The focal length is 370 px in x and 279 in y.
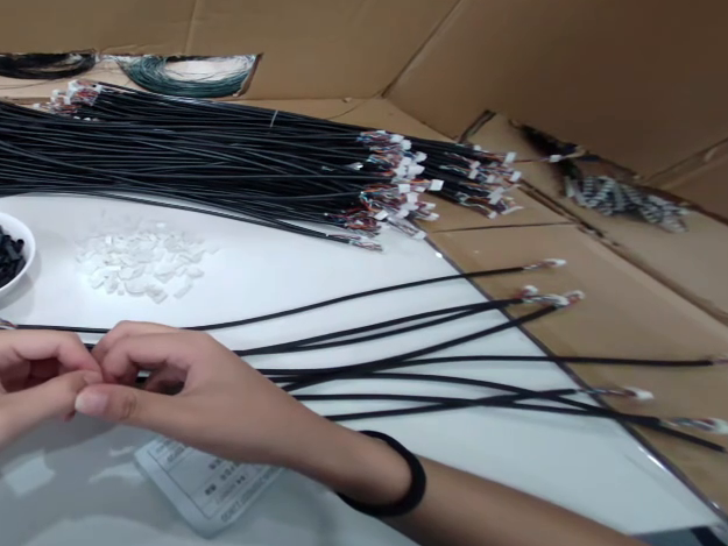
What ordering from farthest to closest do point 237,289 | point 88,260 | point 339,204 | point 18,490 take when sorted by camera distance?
point 339,204 → point 237,289 → point 88,260 → point 18,490

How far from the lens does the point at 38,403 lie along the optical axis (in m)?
0.121

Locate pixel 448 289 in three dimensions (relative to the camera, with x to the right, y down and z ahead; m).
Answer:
(0.063, 0.017, 0.426)

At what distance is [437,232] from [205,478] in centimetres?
36.9

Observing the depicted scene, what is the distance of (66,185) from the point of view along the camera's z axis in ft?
0.931

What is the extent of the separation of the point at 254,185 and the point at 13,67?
0.485m

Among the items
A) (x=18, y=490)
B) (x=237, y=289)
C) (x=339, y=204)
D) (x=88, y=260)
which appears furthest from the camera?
(x=339, y=204)

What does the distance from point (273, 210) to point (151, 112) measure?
0.236 m

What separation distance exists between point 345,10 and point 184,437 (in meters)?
0.625

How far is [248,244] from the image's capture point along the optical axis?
35.2 cm

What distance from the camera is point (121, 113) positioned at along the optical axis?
1.240 ft

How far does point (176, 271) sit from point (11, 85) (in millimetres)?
464

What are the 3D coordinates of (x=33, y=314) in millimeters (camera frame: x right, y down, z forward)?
(-213, 50, 209)

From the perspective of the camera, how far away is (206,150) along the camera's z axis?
1.156 feet

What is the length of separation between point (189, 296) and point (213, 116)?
317mm

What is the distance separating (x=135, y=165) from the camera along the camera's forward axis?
0.320 meters

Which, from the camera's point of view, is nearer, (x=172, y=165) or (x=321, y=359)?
(x=321, y=359)

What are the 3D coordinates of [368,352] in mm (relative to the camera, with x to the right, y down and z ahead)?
(2, 76, 333)

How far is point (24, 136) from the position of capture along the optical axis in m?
0.251

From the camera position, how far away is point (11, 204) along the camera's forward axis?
0.802 feet

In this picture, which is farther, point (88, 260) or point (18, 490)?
point (88, 260)

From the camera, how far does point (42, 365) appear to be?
0.163 meters
